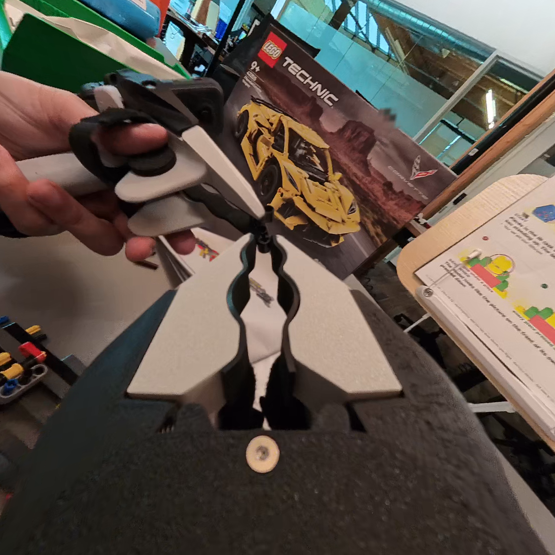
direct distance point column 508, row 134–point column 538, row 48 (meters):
1.83
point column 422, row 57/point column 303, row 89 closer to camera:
point column 303, row 89
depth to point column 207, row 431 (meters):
0.06
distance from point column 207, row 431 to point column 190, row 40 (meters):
1.78
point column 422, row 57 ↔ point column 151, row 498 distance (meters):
5.07
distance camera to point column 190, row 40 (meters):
1.29
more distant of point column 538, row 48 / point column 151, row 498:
point column 538, row 48
